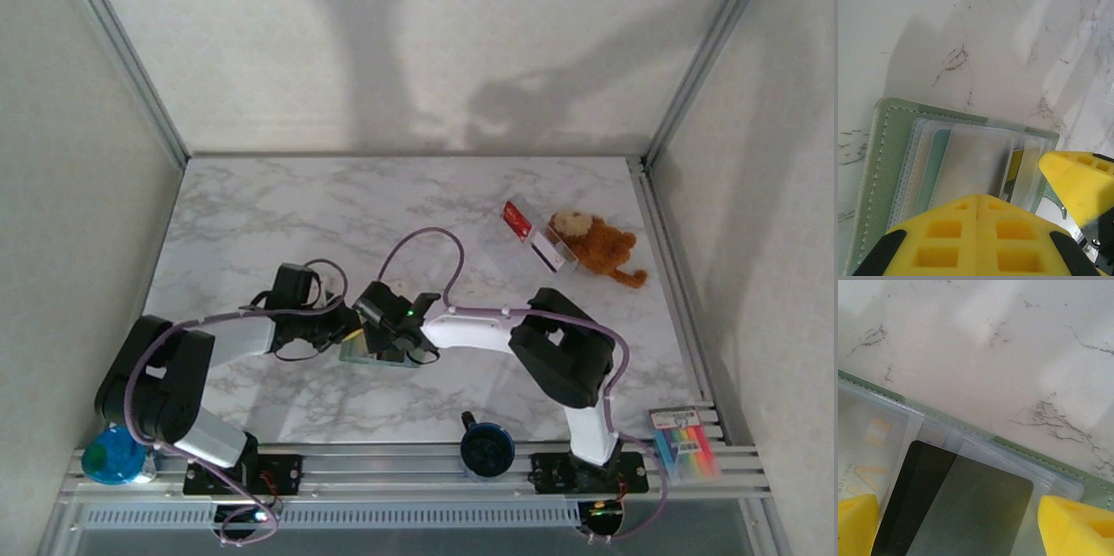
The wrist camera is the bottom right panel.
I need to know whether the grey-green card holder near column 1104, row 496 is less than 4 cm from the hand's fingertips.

No

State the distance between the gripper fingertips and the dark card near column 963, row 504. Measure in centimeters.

Roughly 0.6 cm

